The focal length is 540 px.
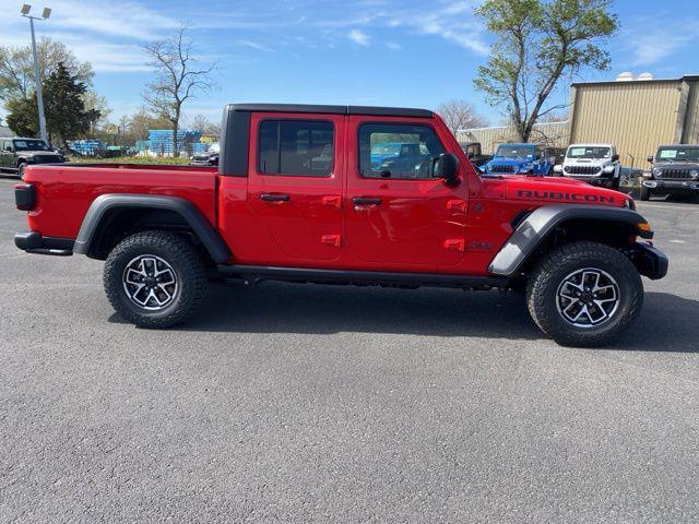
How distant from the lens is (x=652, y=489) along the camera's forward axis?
8.48 feet

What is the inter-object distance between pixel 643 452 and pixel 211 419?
2414mm

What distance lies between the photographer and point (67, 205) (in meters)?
4.67

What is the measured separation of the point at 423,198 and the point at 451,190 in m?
0.24

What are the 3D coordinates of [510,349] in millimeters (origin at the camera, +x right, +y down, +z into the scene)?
(1307, 713, 4371)

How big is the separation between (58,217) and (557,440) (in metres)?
4.30

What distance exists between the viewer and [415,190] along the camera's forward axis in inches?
172

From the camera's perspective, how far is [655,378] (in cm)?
385

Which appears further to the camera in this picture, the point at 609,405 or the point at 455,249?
the point at 455,249

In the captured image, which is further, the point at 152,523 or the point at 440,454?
the point at 440,454

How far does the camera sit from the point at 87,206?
4.65m

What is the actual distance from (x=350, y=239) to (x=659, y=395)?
8.17 feet

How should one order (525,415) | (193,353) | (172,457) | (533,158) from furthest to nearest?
(533,158) > (193,353) > (525,415) > (172,457)

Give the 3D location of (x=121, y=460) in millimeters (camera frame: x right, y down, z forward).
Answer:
(-1160, 1010, 2744)

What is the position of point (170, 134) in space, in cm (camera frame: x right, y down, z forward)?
(-1920, -1368, 5791)

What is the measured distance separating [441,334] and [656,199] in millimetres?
19246

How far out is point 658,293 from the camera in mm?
6148

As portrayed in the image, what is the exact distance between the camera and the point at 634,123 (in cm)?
3200

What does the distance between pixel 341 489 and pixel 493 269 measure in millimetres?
2452

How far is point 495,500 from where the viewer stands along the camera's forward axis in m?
2.49

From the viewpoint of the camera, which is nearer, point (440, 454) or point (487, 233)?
point (440, 454)

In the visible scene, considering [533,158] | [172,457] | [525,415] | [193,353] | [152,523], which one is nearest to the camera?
[152,523]

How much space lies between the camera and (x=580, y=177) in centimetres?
2047
